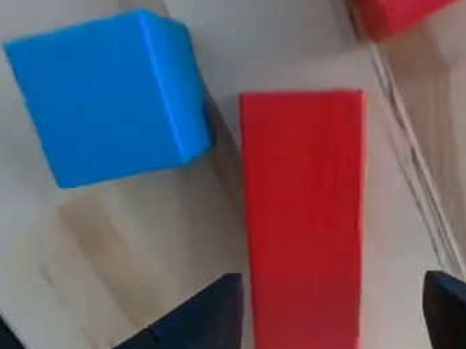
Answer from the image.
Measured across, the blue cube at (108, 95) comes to 1.5 inches.
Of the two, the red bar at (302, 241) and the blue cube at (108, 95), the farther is the red bar.
